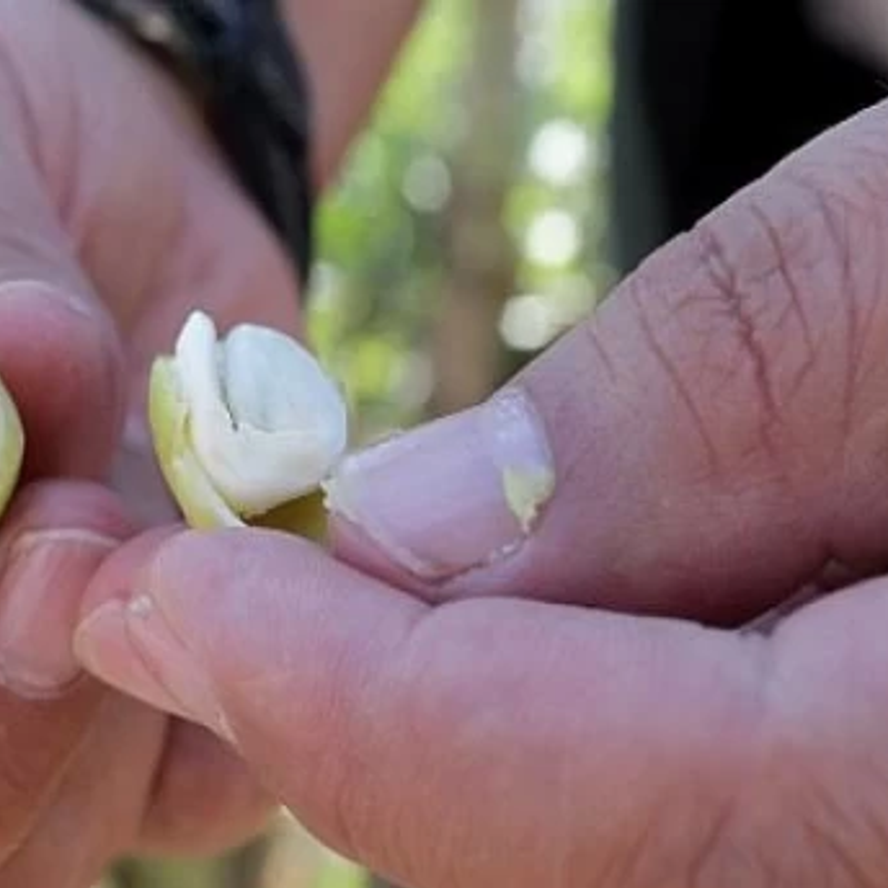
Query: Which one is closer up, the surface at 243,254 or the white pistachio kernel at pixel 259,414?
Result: Going with the white pistachio kernel at pixel 259,414.
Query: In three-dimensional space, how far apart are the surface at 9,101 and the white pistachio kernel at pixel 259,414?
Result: About 3.2 inches.
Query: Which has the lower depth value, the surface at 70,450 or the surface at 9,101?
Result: The surface at 70,450, I think.
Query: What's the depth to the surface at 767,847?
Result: It's roughly 7.4 inches from the lens.
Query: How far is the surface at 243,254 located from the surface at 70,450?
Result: About 2.9 inches.
